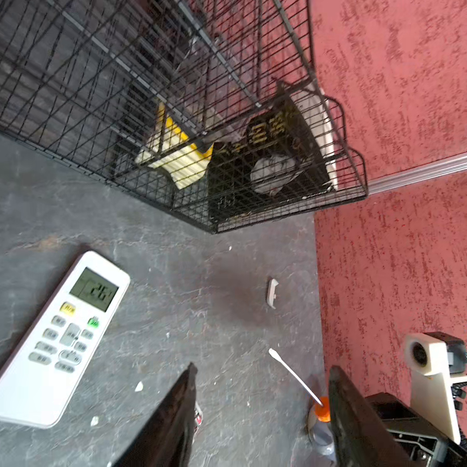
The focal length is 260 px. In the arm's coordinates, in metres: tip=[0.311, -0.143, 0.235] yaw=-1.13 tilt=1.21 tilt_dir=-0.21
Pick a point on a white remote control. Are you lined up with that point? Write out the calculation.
White remote control: at (28, 396)
Where the gripper would land if lowered straight down: (21, 365)
Error right in the image ≈ 0.010 m
Error up in the image ≈ -0.021 m
Image right, in the arm's axes = (cos(yaw), sin(yaw)) = (cos(-1.13), sin(-1.13)) = (0.427, -0.904)
Image up, in the arm's axes = (-sin(yaw), cos(yaw)) = (0.904, 0.427)
Move = error right × image right + error up × image up = 0.010 × (0.427, -0.904) + (-0.021) × (0.904, 0.427) = (-0.015, -0.018) m
Target = tip + move = (0.311, -0.143) + (-0.015, -0.018) = (0.296, -0.161) m
Length of the move = √((-0.015)² + (-0.018)²) = 0.023 m
Lined up (within 0.02 m)? 0.023 ≥ 0.02, so no
